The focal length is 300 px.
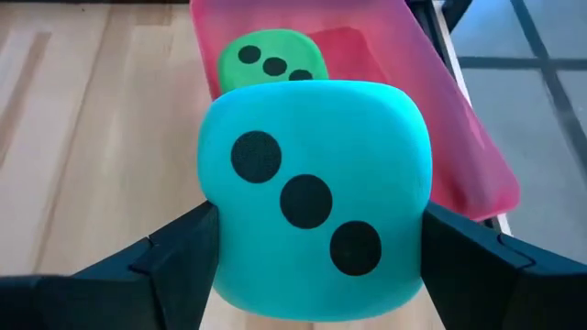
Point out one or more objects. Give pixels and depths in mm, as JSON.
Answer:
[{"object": "pink tray", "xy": [431, 110], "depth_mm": 270}, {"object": "teal die", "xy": [314, 194], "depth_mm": 93}]

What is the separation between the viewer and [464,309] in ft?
0.247

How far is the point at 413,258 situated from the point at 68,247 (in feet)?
0.870

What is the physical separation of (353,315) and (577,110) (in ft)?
5.939

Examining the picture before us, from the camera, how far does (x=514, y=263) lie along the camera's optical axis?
60mm

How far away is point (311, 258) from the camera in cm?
9.3

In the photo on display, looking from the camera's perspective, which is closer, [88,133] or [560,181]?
[88,133]

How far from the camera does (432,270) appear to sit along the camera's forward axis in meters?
0.088

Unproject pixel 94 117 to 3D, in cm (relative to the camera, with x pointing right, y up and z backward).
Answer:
(-18.9, 4.3, -28.6)

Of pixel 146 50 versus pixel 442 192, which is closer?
pixel 442 192

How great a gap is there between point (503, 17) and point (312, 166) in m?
1.972

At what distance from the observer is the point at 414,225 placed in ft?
0.299

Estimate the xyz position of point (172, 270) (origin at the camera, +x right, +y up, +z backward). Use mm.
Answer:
(-27, -25, -68)

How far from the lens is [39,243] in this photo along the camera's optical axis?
0.239 m

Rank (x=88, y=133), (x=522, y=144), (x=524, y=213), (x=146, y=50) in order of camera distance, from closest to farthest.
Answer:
(x=88, y=133), (x=146, y=50), (x=524, y=213), (x=522, y=144)

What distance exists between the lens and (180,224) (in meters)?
0.082

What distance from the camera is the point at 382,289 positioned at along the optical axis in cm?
9.2
